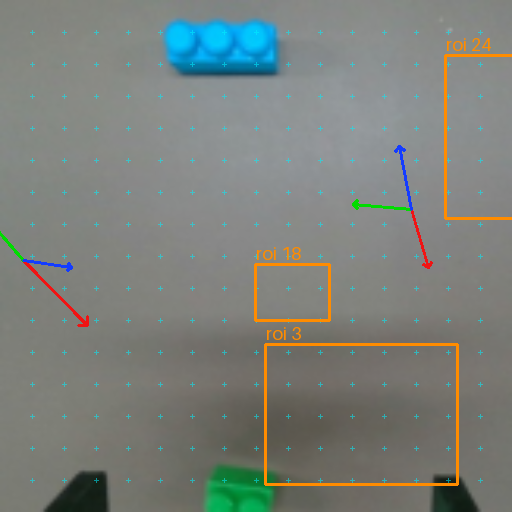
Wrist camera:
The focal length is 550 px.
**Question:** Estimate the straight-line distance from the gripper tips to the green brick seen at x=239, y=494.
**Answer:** Approx. 0.396 meters

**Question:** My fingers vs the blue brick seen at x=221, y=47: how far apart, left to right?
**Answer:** 0.065 meters to the left

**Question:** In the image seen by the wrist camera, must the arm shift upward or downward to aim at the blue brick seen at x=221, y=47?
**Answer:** Up

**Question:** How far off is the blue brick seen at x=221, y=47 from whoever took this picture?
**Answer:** Approx. 0.475 meters

